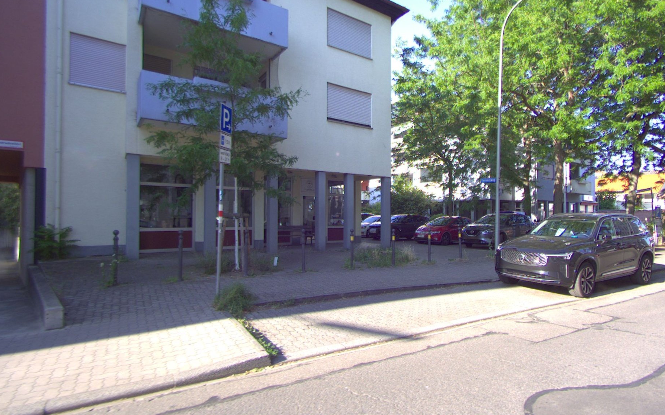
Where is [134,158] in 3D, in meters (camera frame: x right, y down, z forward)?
(-5.46, -1.29, 9.94)

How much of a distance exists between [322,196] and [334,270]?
6539 millimetres

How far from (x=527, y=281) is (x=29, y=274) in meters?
12.2

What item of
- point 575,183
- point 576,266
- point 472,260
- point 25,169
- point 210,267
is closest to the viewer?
point 576,266

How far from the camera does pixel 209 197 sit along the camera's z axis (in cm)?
1106

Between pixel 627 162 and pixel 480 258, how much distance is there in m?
16.5

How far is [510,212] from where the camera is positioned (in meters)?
26.8

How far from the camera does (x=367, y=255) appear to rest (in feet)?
32.8

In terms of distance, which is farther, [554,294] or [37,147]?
[37,147]

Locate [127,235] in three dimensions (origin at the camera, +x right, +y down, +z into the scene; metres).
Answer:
(-5.59, 0.74, 9.80)

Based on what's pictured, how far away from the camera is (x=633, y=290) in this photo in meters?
7.74

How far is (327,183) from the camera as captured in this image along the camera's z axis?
18.3m

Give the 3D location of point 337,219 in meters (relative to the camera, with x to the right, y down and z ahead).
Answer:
(0.25, 0.54, 16.63)

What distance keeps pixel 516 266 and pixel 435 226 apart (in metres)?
9.85

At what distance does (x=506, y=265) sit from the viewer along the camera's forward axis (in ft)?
25.9

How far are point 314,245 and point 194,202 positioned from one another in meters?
4.41

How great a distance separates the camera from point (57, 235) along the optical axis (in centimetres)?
972

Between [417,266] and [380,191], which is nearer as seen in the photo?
[417,266]

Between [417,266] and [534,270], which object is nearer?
[534,270]

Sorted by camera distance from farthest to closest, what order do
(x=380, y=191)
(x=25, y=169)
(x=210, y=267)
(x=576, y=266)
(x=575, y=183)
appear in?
(x=575, y=183), (x=380, y=191), (x=25, y=169), (x=210, y=267), (x=576, y=266)

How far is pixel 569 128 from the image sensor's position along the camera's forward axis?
13.7m

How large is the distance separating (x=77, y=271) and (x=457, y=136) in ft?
44.0

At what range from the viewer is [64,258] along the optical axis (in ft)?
32.0
